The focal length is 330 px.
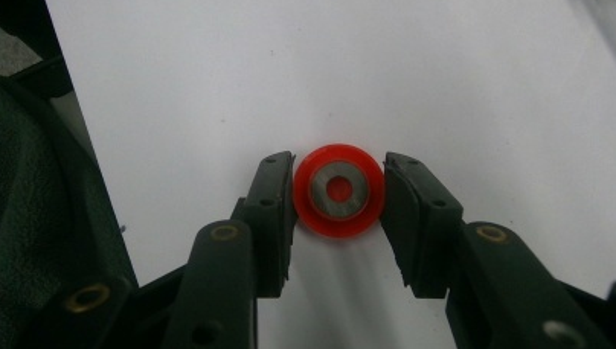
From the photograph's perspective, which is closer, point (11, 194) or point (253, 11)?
point (253, 11)

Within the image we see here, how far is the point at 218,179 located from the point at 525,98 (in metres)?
0.109

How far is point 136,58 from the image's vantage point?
0.119 m

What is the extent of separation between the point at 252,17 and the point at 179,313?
0.104 metres

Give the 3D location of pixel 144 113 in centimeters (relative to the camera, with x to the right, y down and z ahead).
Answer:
(-5.7, -2.1, 11.6)

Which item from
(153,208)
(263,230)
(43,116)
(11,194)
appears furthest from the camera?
(43,116)

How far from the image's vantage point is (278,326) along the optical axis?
0.106m

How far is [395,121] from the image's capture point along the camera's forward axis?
0.113 metres

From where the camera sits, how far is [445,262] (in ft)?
0.236

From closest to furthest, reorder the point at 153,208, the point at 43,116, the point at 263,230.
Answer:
the point at 263,230
the point at 153,208
the point at 43,116

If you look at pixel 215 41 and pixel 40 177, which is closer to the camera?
pixel 215 41

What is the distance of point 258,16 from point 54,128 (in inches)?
5.94

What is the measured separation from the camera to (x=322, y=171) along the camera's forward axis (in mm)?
87

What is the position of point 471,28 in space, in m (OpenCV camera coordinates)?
(0.059, -0.053, 0.117)

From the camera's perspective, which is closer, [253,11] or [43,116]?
[253,11]

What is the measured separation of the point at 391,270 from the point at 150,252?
79 mm

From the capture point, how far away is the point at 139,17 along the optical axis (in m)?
0.121

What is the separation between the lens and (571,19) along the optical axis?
11.6 cm

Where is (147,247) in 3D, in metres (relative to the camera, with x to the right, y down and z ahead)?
(-0.053, 0.024, 0.110)

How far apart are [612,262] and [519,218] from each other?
32mm

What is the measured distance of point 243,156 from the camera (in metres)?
0.113

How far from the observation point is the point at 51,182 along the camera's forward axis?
175 mm

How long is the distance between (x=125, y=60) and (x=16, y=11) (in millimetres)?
303
